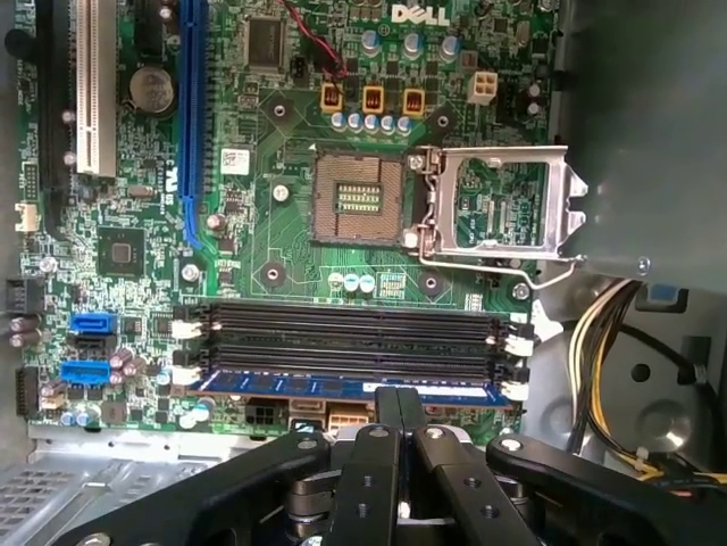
Question: If the two vertical halves of the frame changed places, would the white end clips be found to the left of the centre line?
Answer: yes

Question: A list of the two items meant to run from left to right was accidentally written right to left. Which item heads that mistaken list, the open CPU socket or the white end clips?
Answer: the white end clips

Question: After applying np.flipud to the image, which would appear higher, the white end clips or the open CPU socket?
Answer: the white end clips

